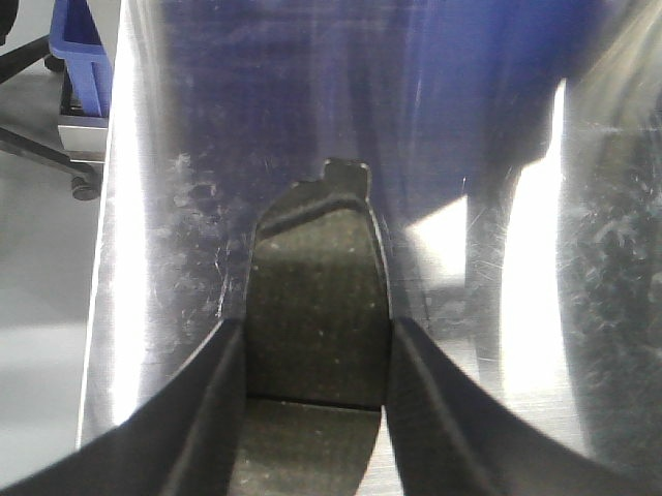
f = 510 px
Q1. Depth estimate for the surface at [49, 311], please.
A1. 103.0 cm.

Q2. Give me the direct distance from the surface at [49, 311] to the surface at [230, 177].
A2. 89.5 cm.

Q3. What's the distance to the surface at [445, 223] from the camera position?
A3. 31.1 cm.

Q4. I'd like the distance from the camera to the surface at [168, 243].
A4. 28.5 cm.

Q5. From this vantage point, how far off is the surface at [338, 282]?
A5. 11.3 cm.

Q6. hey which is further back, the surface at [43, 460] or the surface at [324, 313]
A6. The surface at [43, 460].

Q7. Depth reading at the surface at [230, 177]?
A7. 30.6 cm.

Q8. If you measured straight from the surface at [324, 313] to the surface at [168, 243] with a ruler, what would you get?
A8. 19.0 cm.

